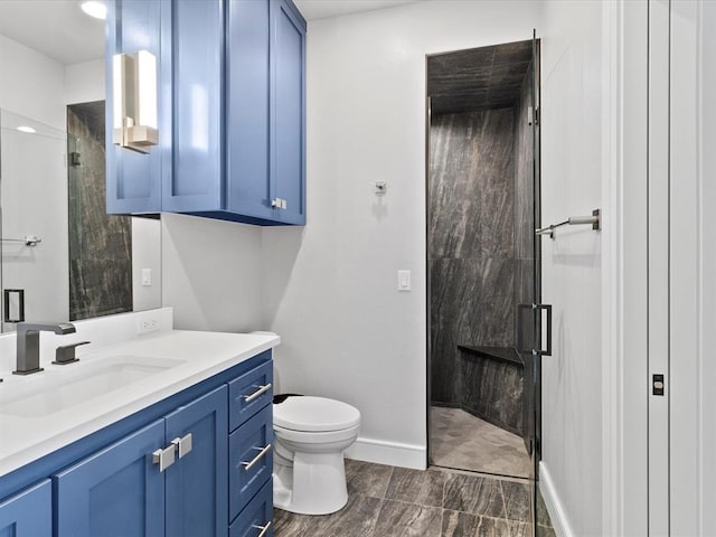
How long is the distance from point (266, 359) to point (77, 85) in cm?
128

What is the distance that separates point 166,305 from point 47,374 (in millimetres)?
769

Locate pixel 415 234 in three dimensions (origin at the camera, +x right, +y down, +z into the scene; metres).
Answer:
(0.34, -0.20, 2.38)

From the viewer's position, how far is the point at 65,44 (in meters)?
1.50

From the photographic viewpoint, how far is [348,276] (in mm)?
2510

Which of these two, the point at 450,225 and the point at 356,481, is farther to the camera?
the point at 450,225

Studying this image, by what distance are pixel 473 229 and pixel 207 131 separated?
7.57 feet

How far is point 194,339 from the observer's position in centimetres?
174

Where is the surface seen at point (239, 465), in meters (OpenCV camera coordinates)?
(-0.42, 0.71, 1.46)

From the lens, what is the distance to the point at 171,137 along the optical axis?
177cm

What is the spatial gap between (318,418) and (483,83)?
239 centimetres

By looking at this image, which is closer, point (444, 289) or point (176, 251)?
point (176, 251)

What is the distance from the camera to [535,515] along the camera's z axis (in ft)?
5.15

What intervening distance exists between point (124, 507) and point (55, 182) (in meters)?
1.11

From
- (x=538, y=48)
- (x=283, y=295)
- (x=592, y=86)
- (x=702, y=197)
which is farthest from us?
(x=283, y=295)

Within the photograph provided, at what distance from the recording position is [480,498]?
2.09 metres

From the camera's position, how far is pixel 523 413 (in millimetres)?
2824

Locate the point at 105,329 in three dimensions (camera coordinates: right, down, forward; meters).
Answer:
(-1.01, 0.24, 1.63)

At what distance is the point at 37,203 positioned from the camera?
4.52ft

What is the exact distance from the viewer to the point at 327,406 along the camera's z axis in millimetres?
2191

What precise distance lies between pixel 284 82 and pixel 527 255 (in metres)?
1.79

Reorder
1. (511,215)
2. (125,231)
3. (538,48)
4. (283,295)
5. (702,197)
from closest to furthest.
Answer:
(702,197), (125,231), (538,48), (283,295), (511,215)

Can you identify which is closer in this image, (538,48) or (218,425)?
(218,425)
